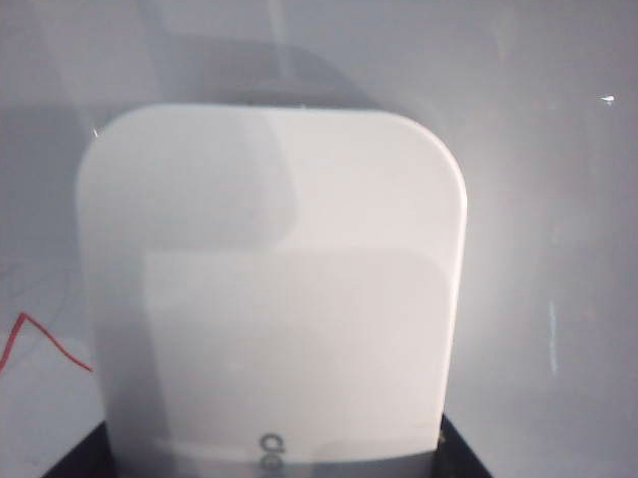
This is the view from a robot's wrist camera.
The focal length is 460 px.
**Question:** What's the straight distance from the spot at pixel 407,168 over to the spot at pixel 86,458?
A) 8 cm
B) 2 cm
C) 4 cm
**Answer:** A) 8 cm

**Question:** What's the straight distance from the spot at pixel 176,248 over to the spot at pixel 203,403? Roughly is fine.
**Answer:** 3 cm

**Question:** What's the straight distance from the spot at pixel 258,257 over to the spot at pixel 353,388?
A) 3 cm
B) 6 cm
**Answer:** A) 3 cm

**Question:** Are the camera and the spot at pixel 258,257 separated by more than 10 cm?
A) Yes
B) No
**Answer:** B) No

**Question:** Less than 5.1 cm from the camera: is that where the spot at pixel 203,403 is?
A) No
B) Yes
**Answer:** A) No

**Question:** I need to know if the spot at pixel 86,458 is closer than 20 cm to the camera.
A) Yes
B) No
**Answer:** A) Yes

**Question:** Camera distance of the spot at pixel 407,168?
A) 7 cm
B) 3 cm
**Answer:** A) 7 cm

